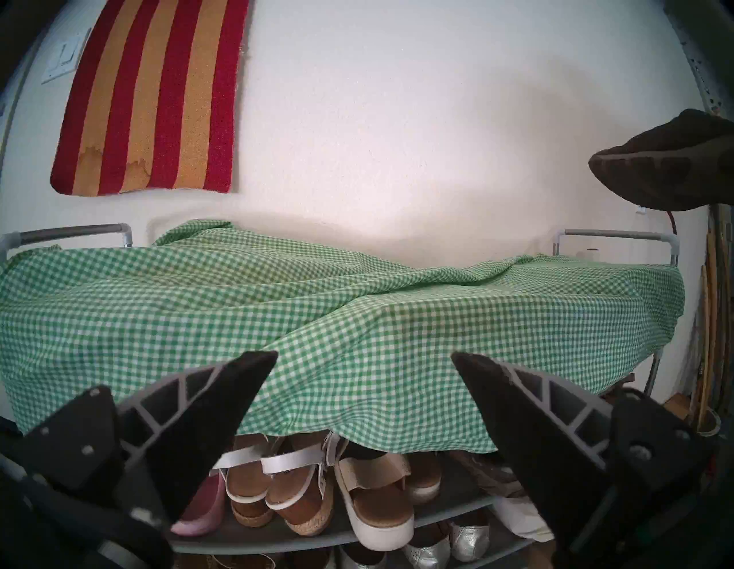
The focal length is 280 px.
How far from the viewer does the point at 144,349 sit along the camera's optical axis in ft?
0.524

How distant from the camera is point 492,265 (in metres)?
0.478

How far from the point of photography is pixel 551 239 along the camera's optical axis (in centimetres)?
64.1

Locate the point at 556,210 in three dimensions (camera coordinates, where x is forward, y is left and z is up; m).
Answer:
(0.633, -0.469, 0.176)

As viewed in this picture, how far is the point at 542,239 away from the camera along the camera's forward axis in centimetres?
63.3

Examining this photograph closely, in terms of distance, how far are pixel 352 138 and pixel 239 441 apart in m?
0.510

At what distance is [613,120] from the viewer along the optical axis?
648mm

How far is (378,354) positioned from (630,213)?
38.84 inches

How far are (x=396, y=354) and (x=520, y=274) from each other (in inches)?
12.86

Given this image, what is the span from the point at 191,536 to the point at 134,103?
663mm

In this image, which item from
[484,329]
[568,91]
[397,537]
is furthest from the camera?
[568,91]

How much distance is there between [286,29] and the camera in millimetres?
441

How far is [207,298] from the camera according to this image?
0.187 meters

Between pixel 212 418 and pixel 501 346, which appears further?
pixel 501 346

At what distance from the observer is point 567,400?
65 millimetres

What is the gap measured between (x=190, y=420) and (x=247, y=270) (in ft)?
0.627

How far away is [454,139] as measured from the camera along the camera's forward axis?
546 millimetres

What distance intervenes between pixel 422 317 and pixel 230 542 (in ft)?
1.094

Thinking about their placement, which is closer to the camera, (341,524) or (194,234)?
(341,524)

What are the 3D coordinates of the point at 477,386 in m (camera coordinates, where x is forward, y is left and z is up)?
(0.094, -0.040, -0.036)

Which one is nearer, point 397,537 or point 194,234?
point 397,537

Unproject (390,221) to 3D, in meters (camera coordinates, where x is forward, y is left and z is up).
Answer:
(0.541, -0.051, 0.120)

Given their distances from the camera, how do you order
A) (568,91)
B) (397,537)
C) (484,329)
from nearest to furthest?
(484,329) < (397,537) < (568,91)
